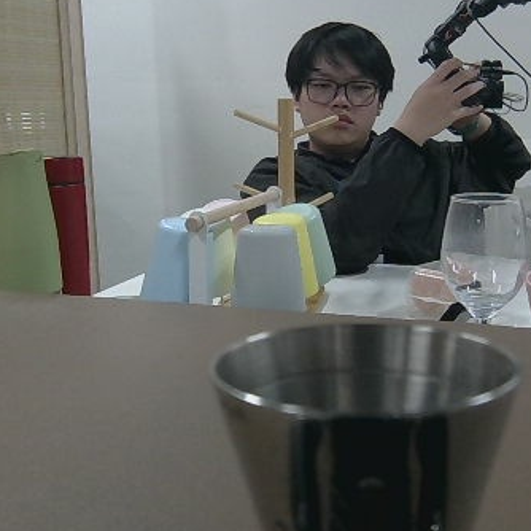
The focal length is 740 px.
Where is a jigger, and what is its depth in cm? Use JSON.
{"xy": [366, 423], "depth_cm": 10.5}
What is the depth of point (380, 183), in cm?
118.1
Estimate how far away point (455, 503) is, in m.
0.109
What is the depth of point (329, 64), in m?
1.340
